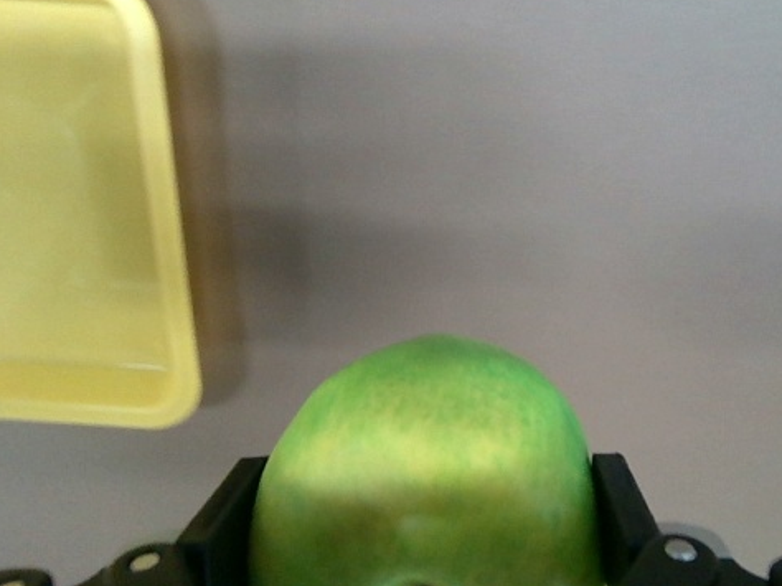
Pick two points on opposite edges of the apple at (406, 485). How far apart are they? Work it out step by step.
Real size ~ 7.1 cm
Edge pixels: (261, 485), (591, 485)
Apparent size = 591 - 261 = 330 px
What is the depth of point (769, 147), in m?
0.34
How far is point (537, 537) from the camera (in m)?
0.12
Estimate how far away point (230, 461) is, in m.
0.43
